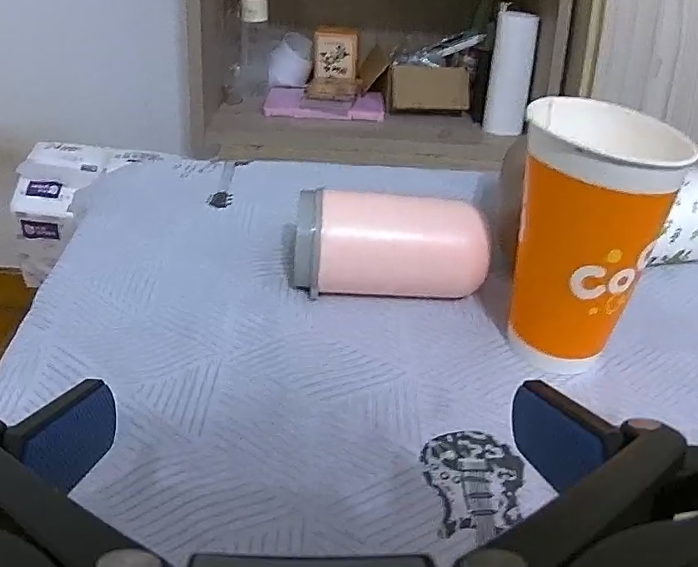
<question>Find the real distance, not the image one, between the small white leaf-print paper cup @ [690, 223] and the table @ [267, 377]. Roughly is fine. Say it as you would aloud.</question>
<answer>thirteen inches</answer>
<question>Is the small white leaf-print paper cup @ [690, 223] further back in the scene than the orange paper cup @ [588, 243]? Reply YES or NO.</question>
<answer>YES</answer>
<question>distance from camera to the pink cup @ [396, 245]? Roughly is fine. Say it as you would aloud.</question>
<answer>fourteen inches</answer>
<question>Checking: how far is the table @ [267, 377] from my camera right now? Roughly is fine. Say it as you would aloud.</question>
<answer>thirteen inches</answer>
<question>Distance of pixel [522, 298] from the lens? Roughly is fine. Say it as you would aloud.</question>
<answer>thirteen inches</answer>
<question>how far is the orange paper cup @ [588, 243] from the pink cup @ [396, 245] in real life
Roughly is fine. Say it as you would aloud.</question>
<answer>five inches</answer>
<question>Looking at this photo, what's the depth of pixel [449, 52]? Roughly is fine. Say it as you would aloud.</question>
<answer>thirty-seven inches</answer>
<question>Which has the larger distance to the camera, pixel [465, 379] or pixel [436, 458]?</question>
<answer>pixel [465, 379]</answer>
